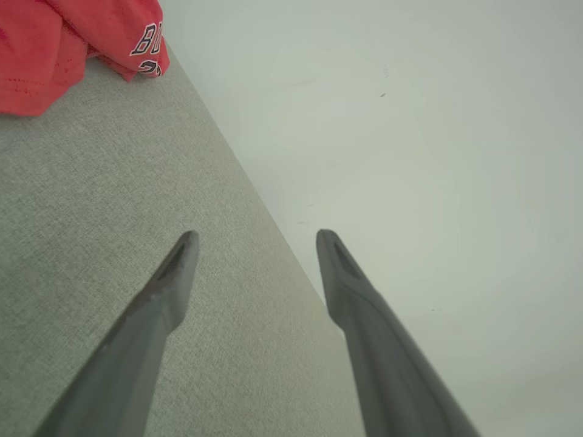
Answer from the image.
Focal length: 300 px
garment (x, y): (40,48)
